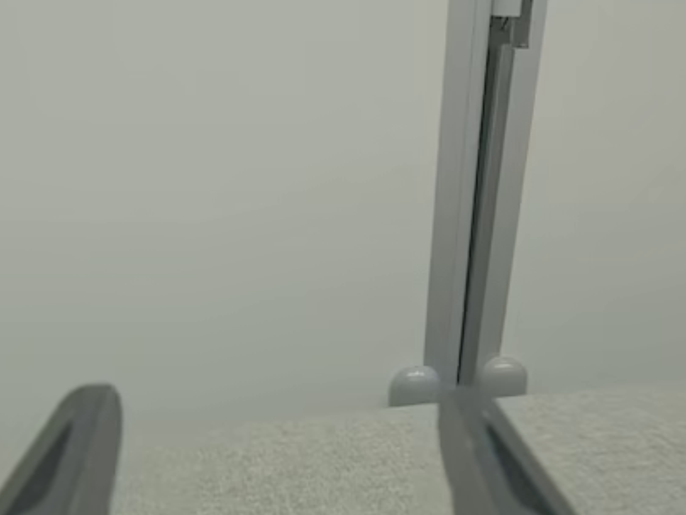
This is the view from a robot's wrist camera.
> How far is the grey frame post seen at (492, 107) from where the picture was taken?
Approximately 589 millimeters.
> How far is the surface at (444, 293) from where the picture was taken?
Approximately 608 millimeters.
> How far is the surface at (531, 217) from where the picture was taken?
Approximately 605 millimeters.
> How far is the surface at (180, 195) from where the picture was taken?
Approximately 537 millimeters.
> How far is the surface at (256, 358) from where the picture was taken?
Approximately 585 millimeters.
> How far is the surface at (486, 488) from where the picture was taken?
Approximately 82 millimeters.
